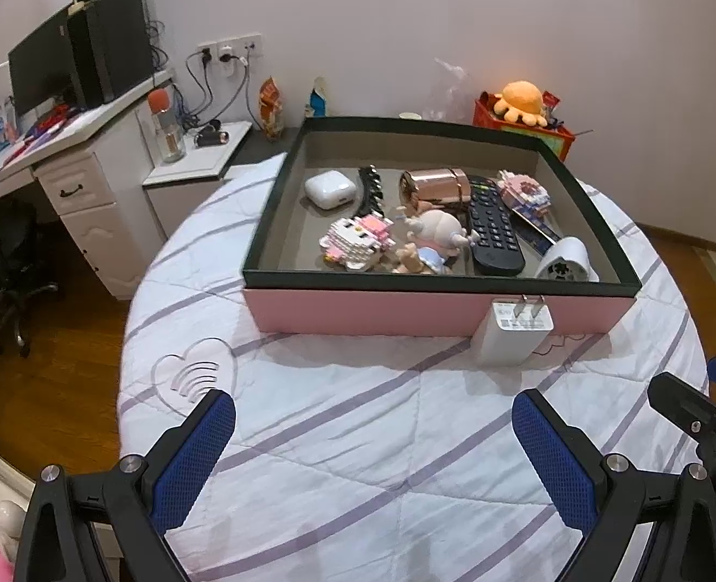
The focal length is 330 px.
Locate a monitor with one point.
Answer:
(53, 74)

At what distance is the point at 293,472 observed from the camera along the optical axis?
6.51 inches

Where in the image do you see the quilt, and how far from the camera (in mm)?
(378, 426), 184 mm

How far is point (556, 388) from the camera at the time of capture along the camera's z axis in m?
0.195

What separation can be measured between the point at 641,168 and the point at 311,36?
1.610m

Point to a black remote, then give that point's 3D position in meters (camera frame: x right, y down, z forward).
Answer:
[493, 225], at (0.116, -0.057, 0.269)

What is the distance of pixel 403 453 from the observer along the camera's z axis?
0.174 meters

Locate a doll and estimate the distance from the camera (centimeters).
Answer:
(433,234), 23.6 centimeters

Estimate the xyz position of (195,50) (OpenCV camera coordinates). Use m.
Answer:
(-0.600, -0.873, 0.873)

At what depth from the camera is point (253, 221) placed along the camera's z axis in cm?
30.1

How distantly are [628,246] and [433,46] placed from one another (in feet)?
3.236

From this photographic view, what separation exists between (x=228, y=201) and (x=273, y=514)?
0.290 meters

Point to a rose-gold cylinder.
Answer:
[433,188]

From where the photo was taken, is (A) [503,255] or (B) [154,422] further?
(A) [503,255]

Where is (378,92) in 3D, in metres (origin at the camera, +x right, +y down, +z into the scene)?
(0.066, -0.708, 1.039)

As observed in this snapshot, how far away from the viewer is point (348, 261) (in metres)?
0.243

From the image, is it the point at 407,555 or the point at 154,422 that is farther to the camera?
the point at 154,422

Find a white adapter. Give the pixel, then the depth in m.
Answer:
(568, 260), 0.198 m

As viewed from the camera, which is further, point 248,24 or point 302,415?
point 248,24

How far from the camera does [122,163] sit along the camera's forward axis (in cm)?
77.5

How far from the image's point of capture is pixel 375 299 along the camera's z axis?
0.196 m

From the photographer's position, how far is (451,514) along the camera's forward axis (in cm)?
14.9

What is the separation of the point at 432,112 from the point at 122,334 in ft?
4.600
